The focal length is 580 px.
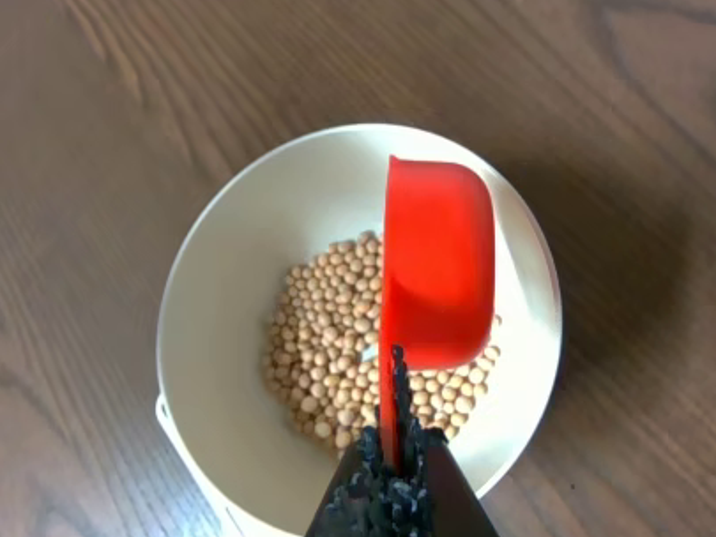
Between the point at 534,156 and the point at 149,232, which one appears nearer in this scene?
the point at 534,156

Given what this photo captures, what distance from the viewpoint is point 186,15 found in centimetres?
44.4

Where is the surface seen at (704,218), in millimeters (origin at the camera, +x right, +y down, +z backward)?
(179, -26, -287)

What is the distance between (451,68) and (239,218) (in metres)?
0.176

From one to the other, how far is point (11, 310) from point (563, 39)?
16.39 inches

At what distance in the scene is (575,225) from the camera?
30.8 cm

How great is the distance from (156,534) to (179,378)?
0.147m

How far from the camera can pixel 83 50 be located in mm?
470

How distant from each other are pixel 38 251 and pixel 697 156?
0.437 m

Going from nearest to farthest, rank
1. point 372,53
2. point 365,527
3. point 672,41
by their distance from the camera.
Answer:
point 365,527, point 672,41, point 372,53

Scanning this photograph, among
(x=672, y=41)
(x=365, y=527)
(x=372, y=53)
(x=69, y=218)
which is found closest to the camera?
(x=365, y=527)

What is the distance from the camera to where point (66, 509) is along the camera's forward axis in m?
0.363

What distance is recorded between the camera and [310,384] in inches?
11.06

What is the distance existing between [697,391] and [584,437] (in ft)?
0.190

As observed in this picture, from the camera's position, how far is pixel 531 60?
34.2 centimetres

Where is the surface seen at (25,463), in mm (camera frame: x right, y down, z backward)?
(-219, 129, -382)

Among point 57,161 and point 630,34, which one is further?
point 57,161

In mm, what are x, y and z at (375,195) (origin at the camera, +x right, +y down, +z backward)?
(9, -36, -280)

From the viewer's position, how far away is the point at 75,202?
42.9cm

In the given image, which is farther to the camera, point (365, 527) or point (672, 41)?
point (672, 41)

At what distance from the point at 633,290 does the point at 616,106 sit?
107 mm

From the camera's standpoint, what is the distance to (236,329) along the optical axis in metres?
0.282

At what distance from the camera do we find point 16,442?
1.274ft
